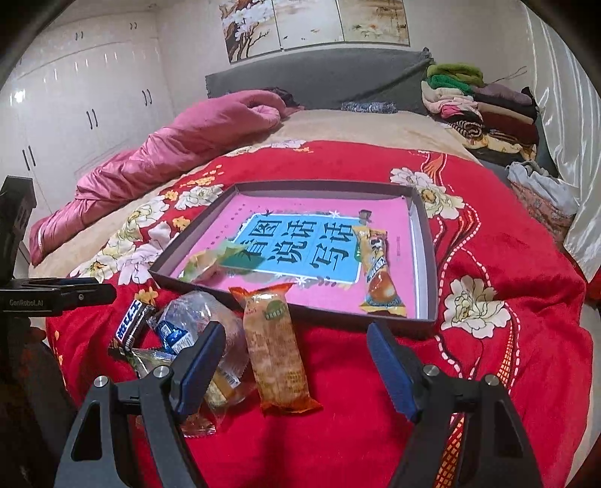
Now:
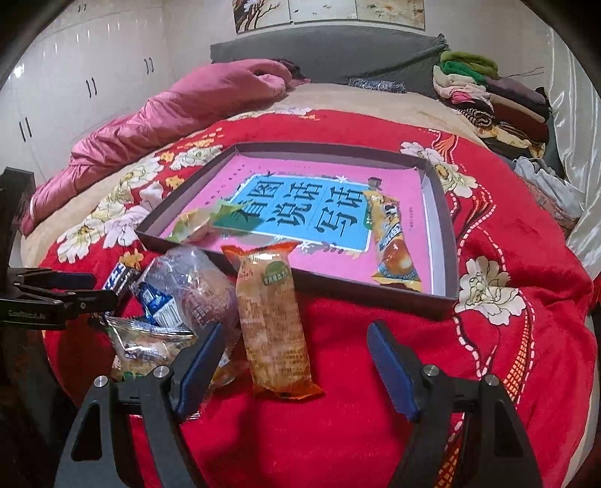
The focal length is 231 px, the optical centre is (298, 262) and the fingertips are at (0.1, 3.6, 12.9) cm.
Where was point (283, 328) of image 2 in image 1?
[283, 354]
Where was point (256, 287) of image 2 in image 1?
[260, 321]
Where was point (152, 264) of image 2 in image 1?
[169, 305]
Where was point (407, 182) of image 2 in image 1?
[395, 211]
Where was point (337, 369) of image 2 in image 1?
[332, 387]
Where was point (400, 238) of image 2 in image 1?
[384, 270]
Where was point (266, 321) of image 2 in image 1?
[269, 348]
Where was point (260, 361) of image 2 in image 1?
[266, 382]
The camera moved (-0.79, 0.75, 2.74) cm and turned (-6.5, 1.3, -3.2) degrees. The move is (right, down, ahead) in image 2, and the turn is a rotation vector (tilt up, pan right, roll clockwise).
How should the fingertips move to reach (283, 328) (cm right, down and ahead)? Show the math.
In image 1: (283, 354)
Lens distortion: small
With the camera's turn undone = (283, 354) rotated by (6.5, -1.3, 3.2) degrees = (274, 324)
Disparity in x = 274 - 283 = -9 px, too small to triangulate
Depth by eye ≈ 12.3 cm
Right of the camera = (x - centre x) × depth / focal length = (283 - 298) × 12.3 / 231 = -0.8 cm
Down from the camera = (y - centre y) × depth / focal length = (328 - 262) × 12.3 / 231 = 3.5 cm
Offset = (right, down, depth) - fingertips = (-0.8, 3.5, 12.3) - (0.1, 3.6, 12.9) = (-0.9, -0.1, -0.6) cm
Would closing now pinch that exact spot? yes
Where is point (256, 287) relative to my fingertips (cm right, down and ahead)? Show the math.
In image 1: (260, 321)
Lens distortion: small
With the camera's turn undone = (260, 321) rotated by (6.5, -1.3, 3.2) degrees = (253, 292)
Disparity in y = 292 - 287 = 5 px, too small to triangulate
Depth by eye ≈ 12.5 cm
Right of the camera = (x - centre x) × depth / focal length = (256 - 298) × 12.5 / 231 = -2.3 cm
Down from the camera = (y - centre y) × depth / focal length = (287 - 262) × 12.5 / 231 = 1.4 cm
Offset = (right, down, depth) - fingertips = (-2.3, 1.4, 12.5) - (0.1, 3.6, 12.9) = (-2.4, -2.2, -0.4) cm
Would closing now pinch that exact spot? no
